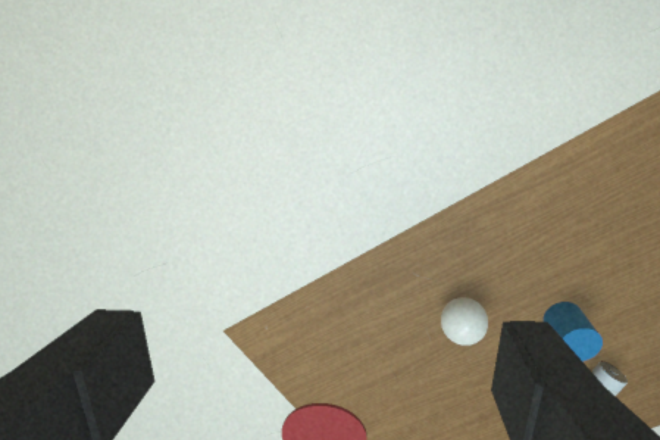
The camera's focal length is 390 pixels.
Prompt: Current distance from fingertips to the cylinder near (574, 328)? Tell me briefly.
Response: That's about 286 millimeters.

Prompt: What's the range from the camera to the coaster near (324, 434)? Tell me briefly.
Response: Close to 420 millimeters.

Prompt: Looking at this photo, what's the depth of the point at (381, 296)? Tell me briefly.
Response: Approximately 352 millimeters.

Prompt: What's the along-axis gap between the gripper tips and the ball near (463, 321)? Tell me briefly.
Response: Looks like 191 millimeters.

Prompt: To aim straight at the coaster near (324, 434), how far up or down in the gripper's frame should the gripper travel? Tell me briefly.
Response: That's 300 millimeters down, gripper frame.

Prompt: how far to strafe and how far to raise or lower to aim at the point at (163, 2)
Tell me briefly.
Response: About 132 millimeters left and 112 millimeters up.

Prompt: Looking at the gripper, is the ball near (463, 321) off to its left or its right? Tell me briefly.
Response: For the ball near (463, 321), it's right.

